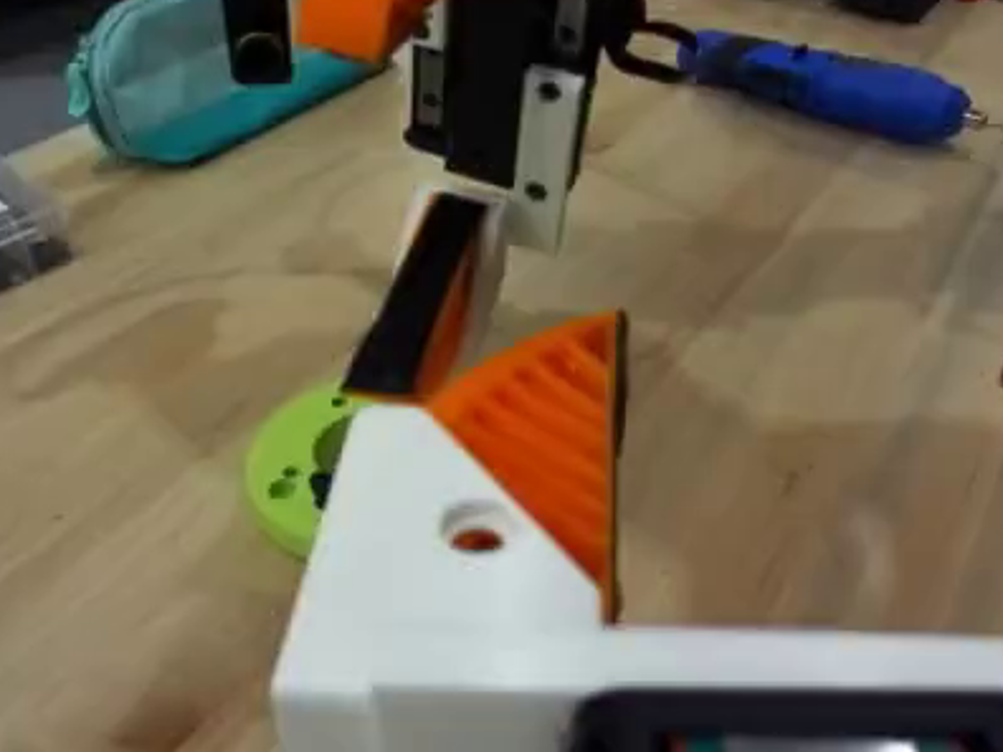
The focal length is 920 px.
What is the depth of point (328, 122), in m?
0.635
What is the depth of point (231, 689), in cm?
30.7
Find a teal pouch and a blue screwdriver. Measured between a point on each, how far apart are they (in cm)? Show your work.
Teal pouch: at (165, 105), depth ≈ 56.8 cm
Blue screwdriver: at (867, 94), depth ≈ 60.6 cm
Offset in the image plane ≈ 44.4 cm
Depth offset = 60.6 - 56.8 = 3.8 cm
Total distance = √(offset in the image plane² + depth offset²) = √(44.4² + 3.8²) = 44.6 cm
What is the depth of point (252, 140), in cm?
61.3
